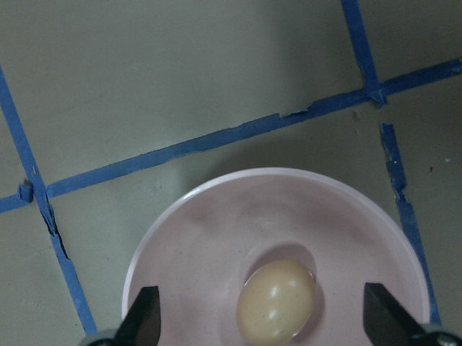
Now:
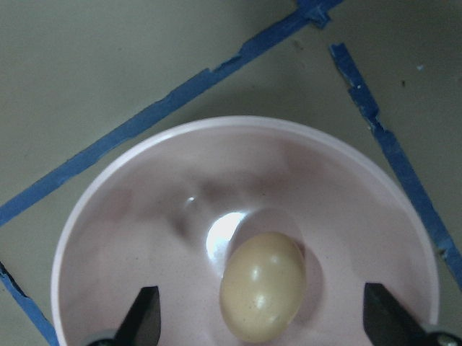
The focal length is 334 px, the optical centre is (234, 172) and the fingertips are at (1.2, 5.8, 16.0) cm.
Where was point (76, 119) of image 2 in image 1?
[159, 124]
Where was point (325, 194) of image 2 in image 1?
[348, 243]
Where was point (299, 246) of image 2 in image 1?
[313, 278]
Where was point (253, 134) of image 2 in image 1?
[306, 184]
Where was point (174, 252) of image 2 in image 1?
[209, 255]
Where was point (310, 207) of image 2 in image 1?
[330, 249]
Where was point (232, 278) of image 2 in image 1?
[254, 289]
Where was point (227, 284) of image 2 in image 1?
[249, 292]
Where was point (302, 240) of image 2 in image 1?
[315, 274]
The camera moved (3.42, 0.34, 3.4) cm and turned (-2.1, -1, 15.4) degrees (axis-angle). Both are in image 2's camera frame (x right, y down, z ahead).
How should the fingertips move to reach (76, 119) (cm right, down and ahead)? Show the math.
Same point in image 1: (159, 124)
Lens distortion: small
Corrected for the turn = (159, 124) rotated by (2.1, 1, -15.4) degrees = (153, 133)
Disparity in x = 153 - 76 = 77 px
Pixels from centre = 153 - 234 = -81 px
Depth = (focal length * move right - pixels from centre * move ahead) / disparity = (334 * 3.42 - (-81) * 3.4) / 77 = (1142.28 - (-275.4)) / 77 = 1417.68 / 77 = 18.4 cm
Right of the camera = (x - centre x) * depth / focal length = (76 - 234) * 18.4 / 334 = -8.7 cm
Down from the camera = (y - centre y) * depth / focal length = (119 - 172) * 18.4 / 334 = -2.9 cm
From the fingertips = (right, down, depth) - fingertips = (-8.7, -2.9, 18.4) - (1.2, 5.8, 16.0) = (-9.9, -8.7, 2.4) cm
Between the fingers? no
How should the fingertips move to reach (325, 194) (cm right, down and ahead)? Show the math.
Same point in image 1: (348, 243)
Lens distortion: small
Corrected for the turn = (348, 243) rotated by (2.1, 1, -15.4) degrees = (367, 197)
Disparity in x = 367 - 325 = 42 px
Pixels from centre = 367 - 234 = 133 px
Depth = (focal length * move right - pixels from centre * move ahead) / disparity = (334 * 3.42 - 133 * 3.4) / 42 = (1142.28 - 452.2) / 42 = 690.08 / 42 = 16.4 cm
Right of the camera = (x - centre x) * depth / focal length = (325 - 234) * 16.4 / 334 = 4.5 cm
Down from the camera = (y - centre y) * depth / focal length = (194 - 172) * 16.4 / 334 = 1.1 cm
From the fingertips = (right, down, depth) - fingertips = (4.5, 1.1, 16.4) - (1.2, 5.8, 16.0) = (3.3, -4.7, 0.4) cm
Between the fingers? no
